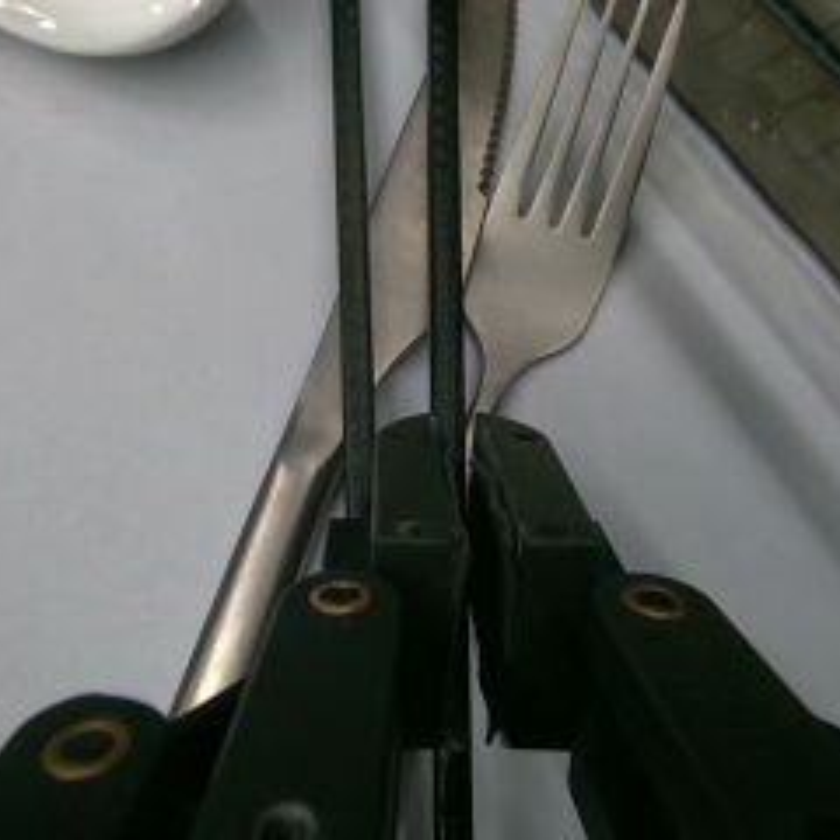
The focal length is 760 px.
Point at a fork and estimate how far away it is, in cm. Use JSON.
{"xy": [544, 253], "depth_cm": 13.3}
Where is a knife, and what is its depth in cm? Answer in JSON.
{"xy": [288, 516], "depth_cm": 12.1}
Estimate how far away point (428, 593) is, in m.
0.07
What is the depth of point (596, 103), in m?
0.14
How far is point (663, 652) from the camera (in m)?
0.06
